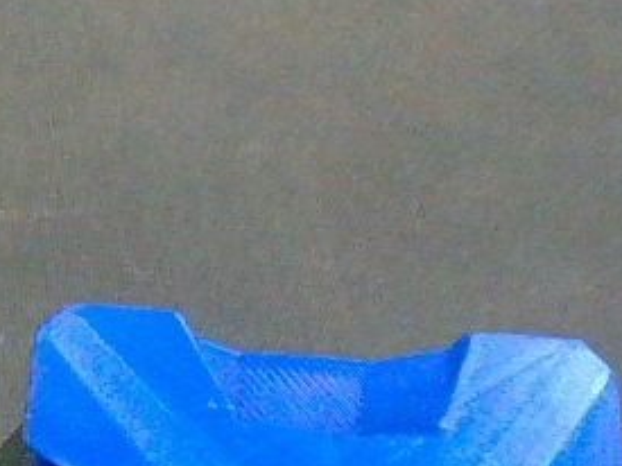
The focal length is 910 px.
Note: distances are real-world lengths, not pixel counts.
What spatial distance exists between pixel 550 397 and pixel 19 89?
23.9 centimetres

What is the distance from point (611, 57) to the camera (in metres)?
0.302

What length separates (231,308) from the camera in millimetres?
248

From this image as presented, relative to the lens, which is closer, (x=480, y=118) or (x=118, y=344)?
(x=118, y=344)

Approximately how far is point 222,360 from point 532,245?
196 millimetres

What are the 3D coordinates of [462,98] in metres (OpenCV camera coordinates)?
(0.046, -0.042, 0.290)

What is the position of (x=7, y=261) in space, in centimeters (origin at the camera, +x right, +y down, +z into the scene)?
(-8.7, 0.8, 25.1)

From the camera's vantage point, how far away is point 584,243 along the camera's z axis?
0.877 ft

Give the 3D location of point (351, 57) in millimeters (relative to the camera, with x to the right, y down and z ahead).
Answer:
(12, -57, 296)

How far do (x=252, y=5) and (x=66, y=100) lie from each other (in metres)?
0.071

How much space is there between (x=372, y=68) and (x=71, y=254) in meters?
0.112

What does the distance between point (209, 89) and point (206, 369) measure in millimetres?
217

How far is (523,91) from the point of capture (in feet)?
0.962

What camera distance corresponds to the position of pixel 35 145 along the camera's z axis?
27.1 cm

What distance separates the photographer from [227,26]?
0.299 metres

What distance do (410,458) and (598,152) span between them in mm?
228

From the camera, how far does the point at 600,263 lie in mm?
264

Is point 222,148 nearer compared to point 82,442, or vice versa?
point 82,442

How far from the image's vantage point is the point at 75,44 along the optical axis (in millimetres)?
293

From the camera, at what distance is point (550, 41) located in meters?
0.304
